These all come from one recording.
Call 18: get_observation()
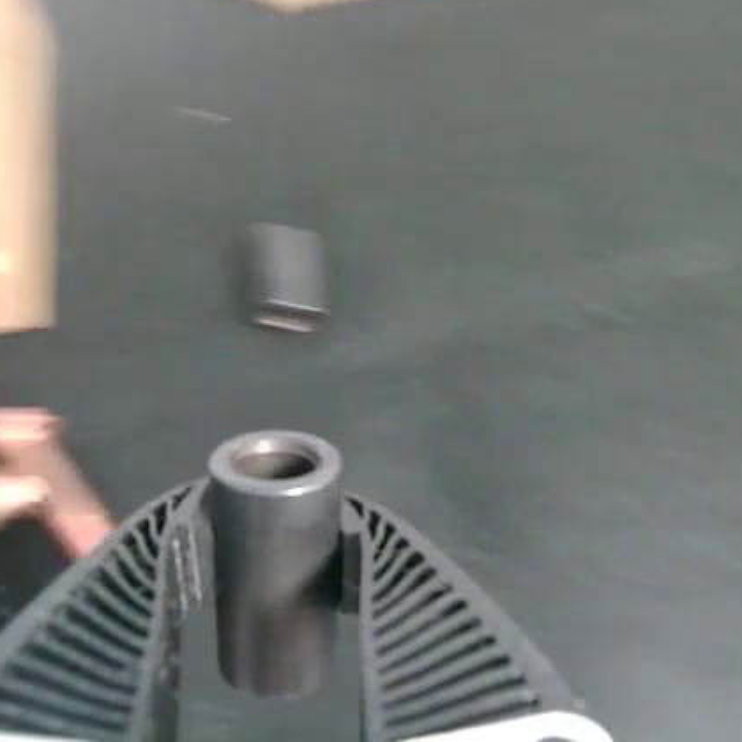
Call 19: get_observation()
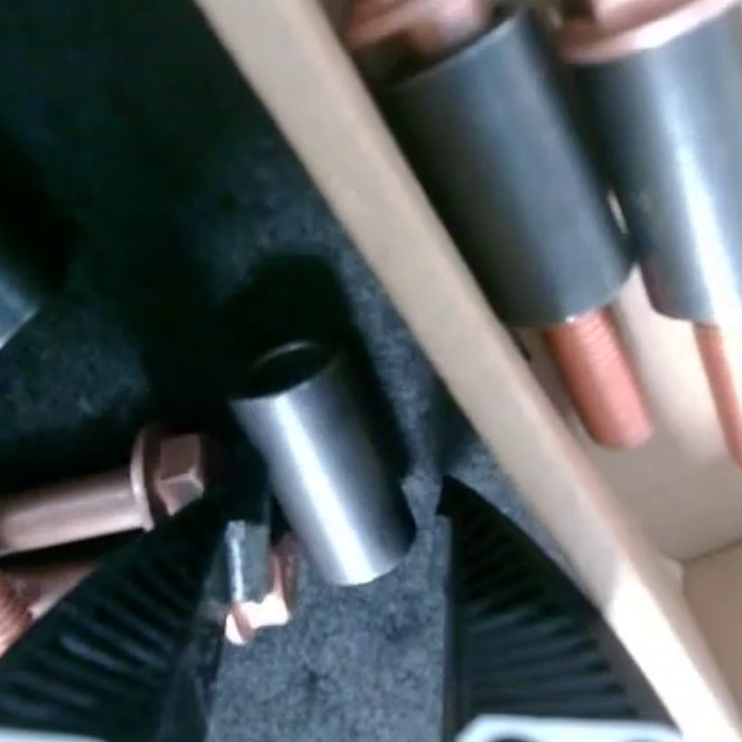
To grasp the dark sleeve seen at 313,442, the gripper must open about 18 mm.
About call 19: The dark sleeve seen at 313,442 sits 119 mm from the camera.
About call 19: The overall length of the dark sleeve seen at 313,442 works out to 40 mm.
